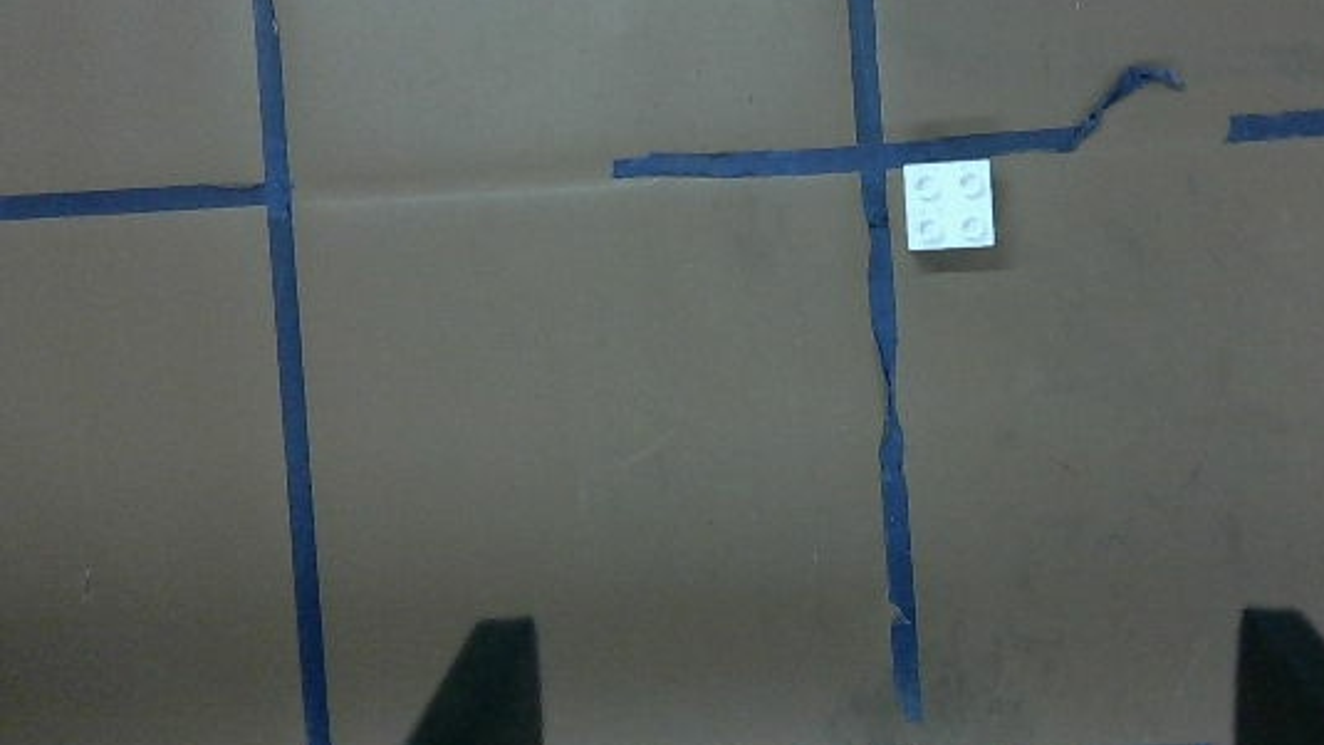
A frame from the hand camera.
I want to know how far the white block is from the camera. About 425 millimetres
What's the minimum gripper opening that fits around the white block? About 32 millimetres
